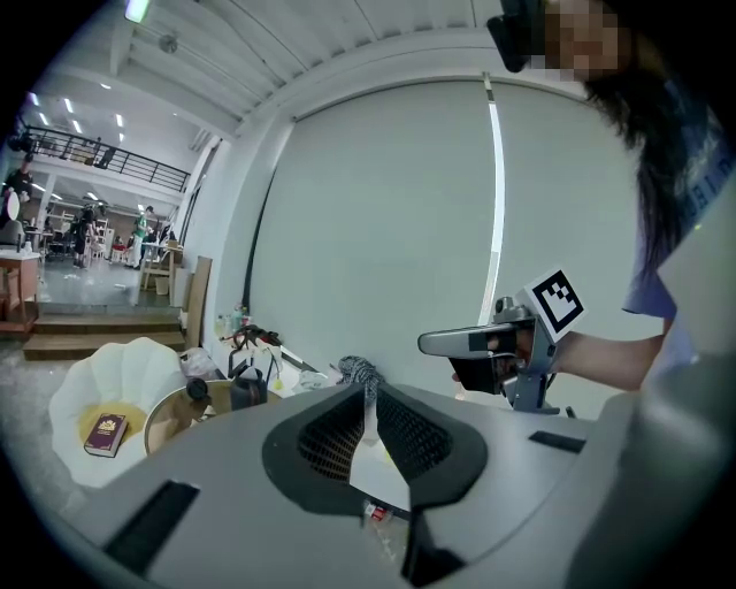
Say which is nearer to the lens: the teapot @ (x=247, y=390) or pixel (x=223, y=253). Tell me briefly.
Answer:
The teapot @ (x=247, y=390) is closer to the camera.
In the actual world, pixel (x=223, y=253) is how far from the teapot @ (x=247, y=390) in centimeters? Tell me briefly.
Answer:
Around 121.8 cm, point to point.
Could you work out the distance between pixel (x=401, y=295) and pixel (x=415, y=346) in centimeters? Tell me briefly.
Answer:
approx 22.7 cm
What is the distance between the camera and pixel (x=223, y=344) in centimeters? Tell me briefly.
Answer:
Roughly 106.9 cm.
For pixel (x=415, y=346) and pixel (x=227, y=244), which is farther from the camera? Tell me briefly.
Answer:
That would be pixel (x=227, y=244).
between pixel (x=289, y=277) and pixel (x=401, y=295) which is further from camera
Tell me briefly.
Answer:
That would be pixel (x=289, y=277).
